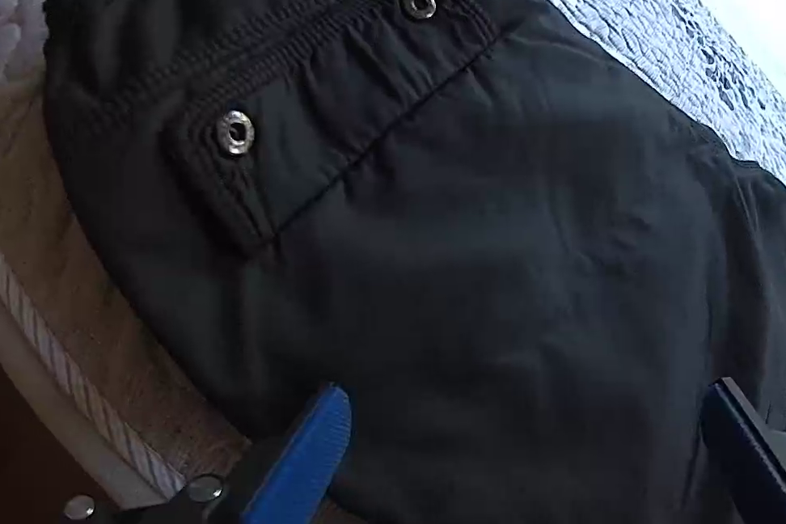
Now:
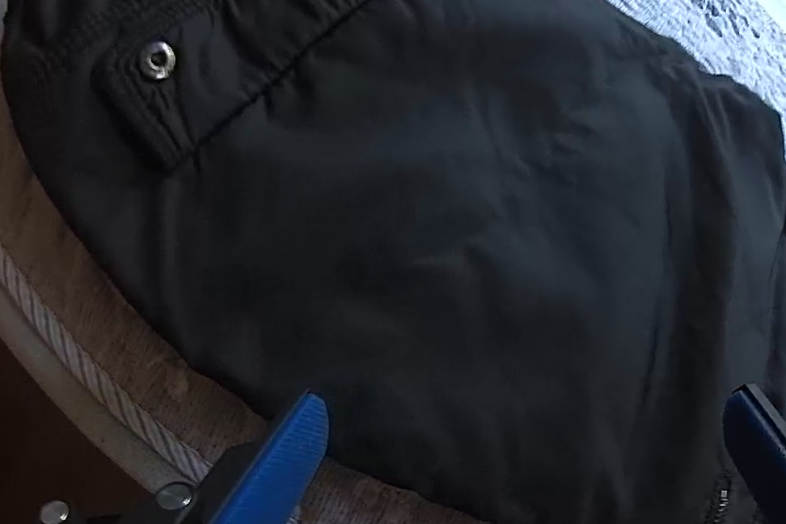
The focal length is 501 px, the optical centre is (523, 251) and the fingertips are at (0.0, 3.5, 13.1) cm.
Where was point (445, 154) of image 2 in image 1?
[518, 250]
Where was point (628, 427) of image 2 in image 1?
[676, 508]
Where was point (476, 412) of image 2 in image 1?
[551, 502]
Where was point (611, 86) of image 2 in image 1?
[661, 179]
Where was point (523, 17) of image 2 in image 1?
[590, 110]
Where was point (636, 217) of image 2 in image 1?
[683, 310]
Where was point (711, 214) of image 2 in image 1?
[745, 304]
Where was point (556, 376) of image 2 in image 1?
[619, 465]
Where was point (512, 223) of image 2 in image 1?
[578, 320]
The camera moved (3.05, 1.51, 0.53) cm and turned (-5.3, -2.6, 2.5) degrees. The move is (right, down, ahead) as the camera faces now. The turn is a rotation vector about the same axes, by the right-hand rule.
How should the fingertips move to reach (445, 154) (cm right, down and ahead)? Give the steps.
Match in image 1: (518, 250)
Lens distortion: small
Without the rotation = (518, 250) rotated by (5.3, 2.6, -2.5) degrees = (540, 203)
Disparity in x = 540 - 445 = 95 px
Pixels from centre = 540 - 523 = 17 px
Depth = (focal length · move right - pixels from centre · move ahead) / disparity = (501 · 3.05 - 17 · 0.53) / 95 = (1528.05 - 9.01) / 95 = 1519.04 / 95 = 16.0 cm
Right of the camera = (x - centre x) · depth / focal length = (445 - 523) · 16.0 / 501 = -2.5 cm
Down from the camera = (y - centre y) · depth / focal length = (154 - 251) · 16.0 / 501 = -3.1 cm
From the fingertips = (right, down, depth) - fingertips = (-2.5, -3.1, 16.0) - (0.0, 3.5, 13.1) = (-2.5, -6.6, 2.9) cm
Between the fingers? no
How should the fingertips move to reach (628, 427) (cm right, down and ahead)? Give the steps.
Match in image 1: (676, 508)
Lens distortion: too large to triangulate
Depth by eye ≈ 15.7 cm
Right of the camera ≈ 3.5 cm
Down from the camera ≈ 5.8 cm
From the fingertips = (right, down, depth) - fingertips = (3.5, 5.8, 15.7) - (0.0, 3.5, 13.1) = (3.5, 2.3, 2.6) cm
Between the fingers? no
